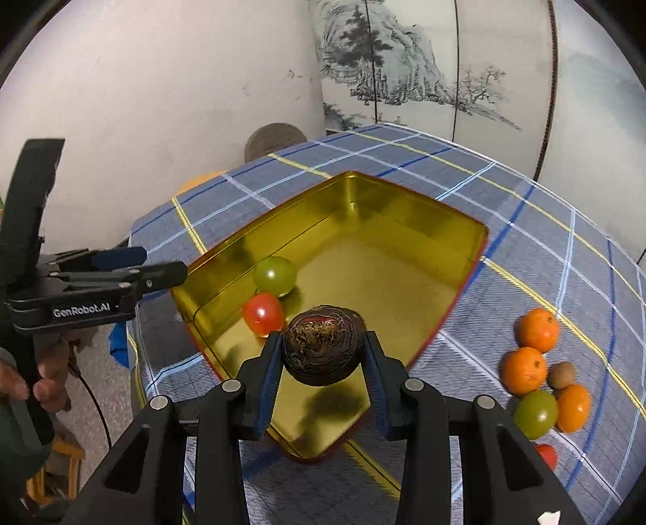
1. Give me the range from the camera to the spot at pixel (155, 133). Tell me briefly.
Roughly 41 in from the viewpoint.
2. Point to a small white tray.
I don't see any small white tray in this image.
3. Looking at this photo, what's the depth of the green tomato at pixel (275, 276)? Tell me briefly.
About 8 in.
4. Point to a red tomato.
(263, 313)
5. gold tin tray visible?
yep
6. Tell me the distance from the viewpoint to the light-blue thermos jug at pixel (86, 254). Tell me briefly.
I don't see a light-blue thermos jug.
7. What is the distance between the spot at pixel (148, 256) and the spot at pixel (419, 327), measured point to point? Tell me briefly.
Roughly 14 in in a straight line.
